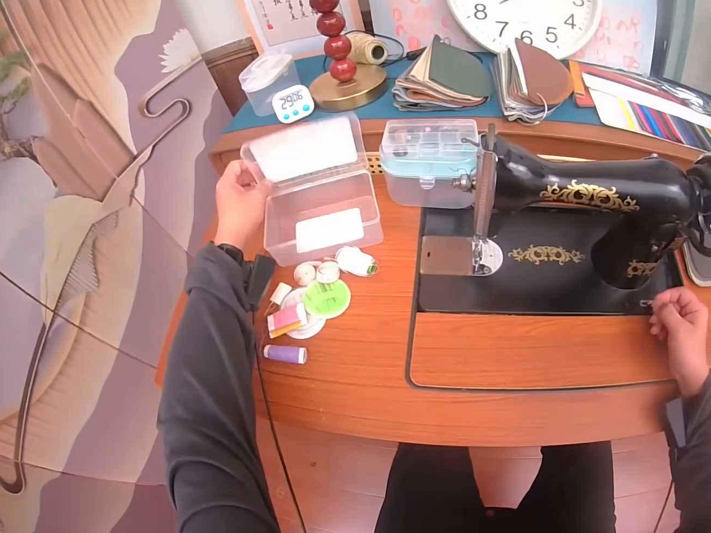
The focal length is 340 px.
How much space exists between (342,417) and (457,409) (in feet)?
0.443

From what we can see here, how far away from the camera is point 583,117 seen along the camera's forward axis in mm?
411

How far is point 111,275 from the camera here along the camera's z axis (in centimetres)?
76.2

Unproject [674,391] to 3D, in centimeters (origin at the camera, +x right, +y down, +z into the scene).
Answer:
(40.8, 16.4, 26.1)

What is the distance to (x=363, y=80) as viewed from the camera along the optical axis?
1.795 ft

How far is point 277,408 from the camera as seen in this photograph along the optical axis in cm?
39.2

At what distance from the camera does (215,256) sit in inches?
14.54

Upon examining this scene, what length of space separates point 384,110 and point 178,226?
79.4 cm

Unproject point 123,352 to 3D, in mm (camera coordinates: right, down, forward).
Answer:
(-686, 246, 789)

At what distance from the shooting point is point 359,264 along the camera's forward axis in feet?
1.489

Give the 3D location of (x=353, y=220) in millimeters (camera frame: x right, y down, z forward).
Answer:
(-4, -72, 521)

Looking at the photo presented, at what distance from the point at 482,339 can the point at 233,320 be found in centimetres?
29.5

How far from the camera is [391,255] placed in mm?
473

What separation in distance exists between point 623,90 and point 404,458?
803 millimetres

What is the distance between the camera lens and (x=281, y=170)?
0.496 meters

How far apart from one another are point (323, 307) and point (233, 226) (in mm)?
160

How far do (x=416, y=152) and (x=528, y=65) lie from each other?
271 mm

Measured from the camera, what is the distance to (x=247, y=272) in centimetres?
40.7
